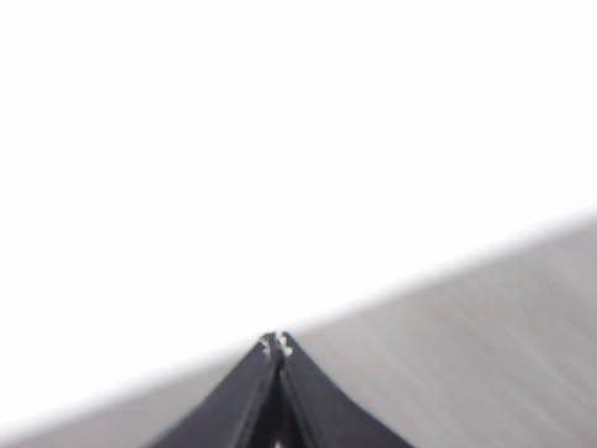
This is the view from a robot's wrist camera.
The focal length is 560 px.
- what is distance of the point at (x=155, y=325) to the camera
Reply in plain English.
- Measured from the camera, the point at (x=155, y=325) is 80.3 centimetres away.
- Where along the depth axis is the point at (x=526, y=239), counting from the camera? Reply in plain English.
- The z-distance from the camera to the point at (x=526, y=239) is 102.9 centimetres.
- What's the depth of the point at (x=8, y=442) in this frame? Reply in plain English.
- The point at (x=8, y=442) has a depth from the camera of 76.4 centimetres.
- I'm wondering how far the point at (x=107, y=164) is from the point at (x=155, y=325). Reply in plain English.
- In the real scene, the point at (x=155, y=325) and the point at (x=107, y=164) are separated by 24.5 centimetres, point to point.
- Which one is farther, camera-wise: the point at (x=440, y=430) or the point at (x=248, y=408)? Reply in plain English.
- In this photo, of the point at (x=440, y=430) and the point at (x=248, y=408), the more distant one is the point at (x=440, y=430).
